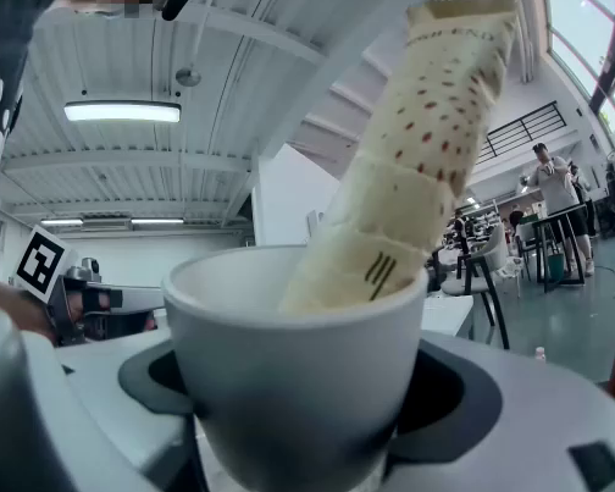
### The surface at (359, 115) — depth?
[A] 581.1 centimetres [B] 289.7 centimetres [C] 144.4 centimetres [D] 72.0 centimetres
[A]

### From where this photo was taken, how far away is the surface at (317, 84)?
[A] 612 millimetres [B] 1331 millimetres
[B]

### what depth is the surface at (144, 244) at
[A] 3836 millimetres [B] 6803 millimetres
[A]

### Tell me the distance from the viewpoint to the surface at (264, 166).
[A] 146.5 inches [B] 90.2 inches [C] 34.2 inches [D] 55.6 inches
[B]

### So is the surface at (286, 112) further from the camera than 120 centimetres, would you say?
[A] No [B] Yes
[B]

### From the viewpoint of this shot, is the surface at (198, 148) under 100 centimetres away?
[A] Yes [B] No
[B]

